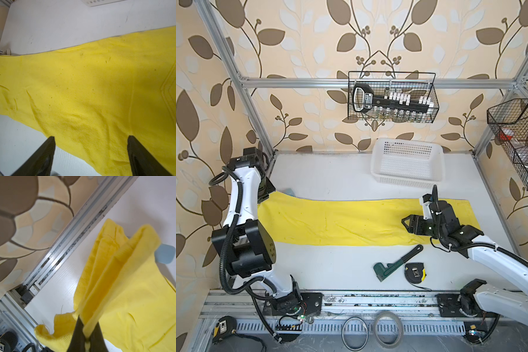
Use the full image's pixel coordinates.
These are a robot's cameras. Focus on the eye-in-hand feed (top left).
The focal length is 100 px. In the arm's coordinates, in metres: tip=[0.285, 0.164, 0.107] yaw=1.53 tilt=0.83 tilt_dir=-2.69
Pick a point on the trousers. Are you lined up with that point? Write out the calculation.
Trousers: at (99, 83)
Going straight down, the gripper lands at: (113, 130)
Error right in the picture: about -0.024 m
Error up in the picture: about 0.082 m
Picture right, in the arm's axes = (cos(yaw), sin(yaw)) = (cos(1.53), sin(1.53)) = (0.041, 0.999)
Picture up, in the arm's axes = (-sin(yaw), cos(yaw)) = (-0.999, 0.041)
Move = error right * picture right + error up * picture up = -0.024 * (0.041, 0.999) + 0.082 * (-0.999, 0.041) = (-0.083, -0.021) m
Target = tip + move = (0.285, 0.164) + (-0.083, -0.021) = (0.202, 0.143) m
Length of the move = sqrt((-0.083)^2 + (-0.021)^2) = 0.086 m
Lined up (within 0.02 m)? 0.086 >= 0.02, so no
